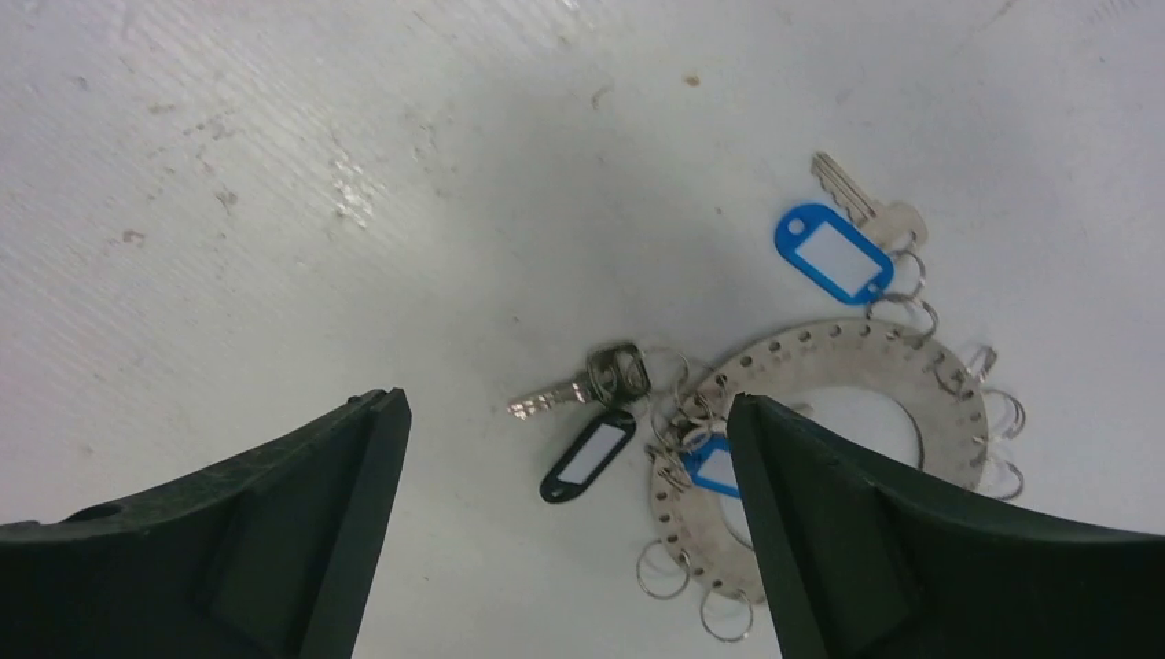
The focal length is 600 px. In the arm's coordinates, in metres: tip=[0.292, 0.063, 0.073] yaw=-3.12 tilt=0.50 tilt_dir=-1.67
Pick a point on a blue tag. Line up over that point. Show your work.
Blue tag: at (713, 464)
Where the gripper would land: (556, 311)
Gap right in the picture: about 0.062 m
Gap up in the picture: about -0.064 m
Picture right, in the arm's axes = (cos(yaw), sin(yaw)) = (cos(-3.12), sin(-3.12)) = (-1.000, -0.022)
Picture up, in the arm's axes = (-sin(yaw), cos(yaw)) = (0.022, -1.000)
Move = gap right * picture right + gap up * picture up = 0.062 * (-1.000, -0.022) + (-0.064) * (0.022, -1.000) = (-0.063, 0.063) m
New position = tip + move = (0.292, 0.063) + (-0.063, 0.063) = (0.229, 0.126) m
Distance to move = sqrt((-0.063)^2 + 0.063^2) = 0.089 m
Already lined up (within 0.02 m)? 0.089 >= 0.02, so no
